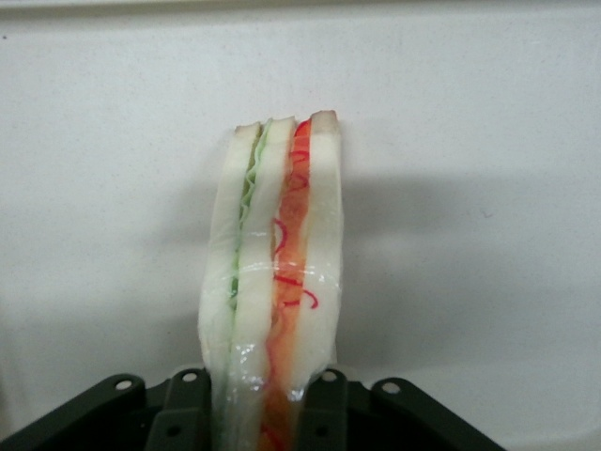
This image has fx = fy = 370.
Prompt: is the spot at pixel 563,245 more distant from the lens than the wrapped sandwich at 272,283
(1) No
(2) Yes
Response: 2

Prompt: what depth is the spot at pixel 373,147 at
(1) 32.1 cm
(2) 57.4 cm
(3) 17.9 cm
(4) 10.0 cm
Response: 3

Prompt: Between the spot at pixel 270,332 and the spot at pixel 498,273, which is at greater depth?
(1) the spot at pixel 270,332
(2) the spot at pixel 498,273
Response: 2

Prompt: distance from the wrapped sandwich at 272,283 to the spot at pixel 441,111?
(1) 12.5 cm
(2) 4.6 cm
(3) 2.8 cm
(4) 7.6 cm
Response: 1

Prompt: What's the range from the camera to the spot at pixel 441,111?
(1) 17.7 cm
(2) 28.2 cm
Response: 1

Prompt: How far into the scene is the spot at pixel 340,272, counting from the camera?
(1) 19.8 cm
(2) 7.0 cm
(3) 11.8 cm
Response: 3

